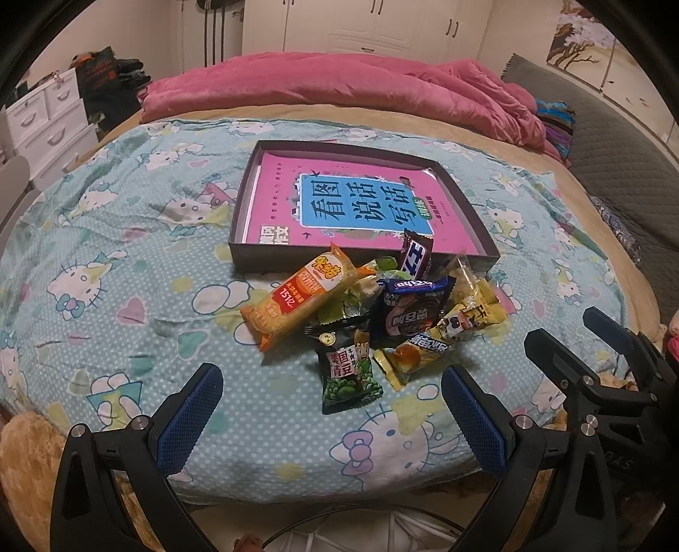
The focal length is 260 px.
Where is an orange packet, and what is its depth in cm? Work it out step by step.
Location: (297, 293)
Edge pixels: (252, 330), (350, 260)
Span in the image = sqrt((350 - 252)**2 + (330 - 260)**2) = 120 px
Real span ~ 9.2 cm
Distance = focal length * real span / span in the image = 260 * 9.2 / 120 = 19.9 cm
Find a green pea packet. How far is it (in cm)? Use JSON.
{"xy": [348, 374], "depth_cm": 18.0}
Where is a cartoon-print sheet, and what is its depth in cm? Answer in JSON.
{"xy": [127, 263], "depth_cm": 22.1}
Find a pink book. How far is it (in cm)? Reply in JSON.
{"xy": [357, 208], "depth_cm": 31.6}
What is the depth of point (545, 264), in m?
0.326
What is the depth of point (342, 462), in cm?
17.0
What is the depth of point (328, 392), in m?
0.186
